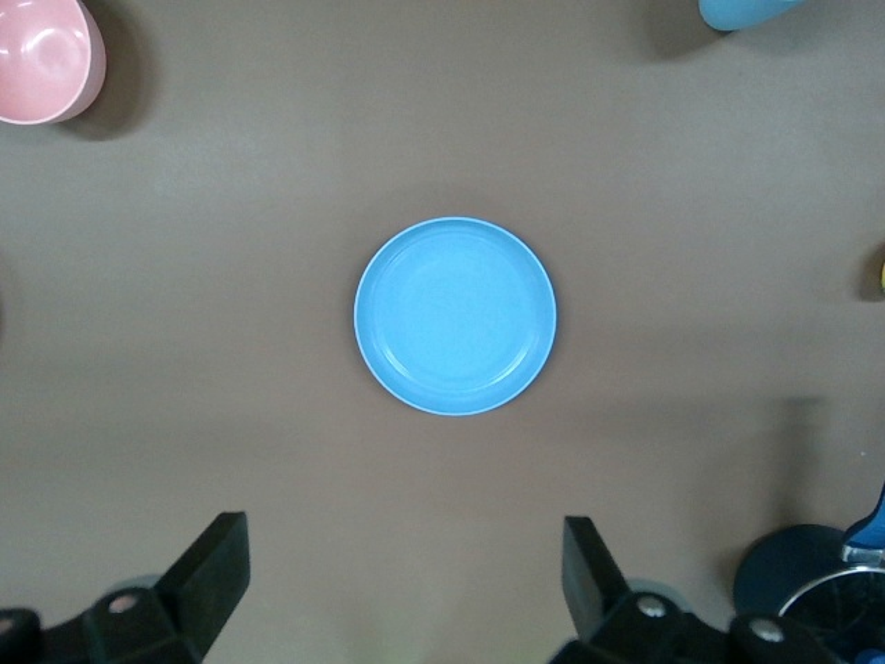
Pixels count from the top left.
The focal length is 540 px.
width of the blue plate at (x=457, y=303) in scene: 19.7 cm.
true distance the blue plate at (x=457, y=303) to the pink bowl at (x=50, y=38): 45.8 cm.
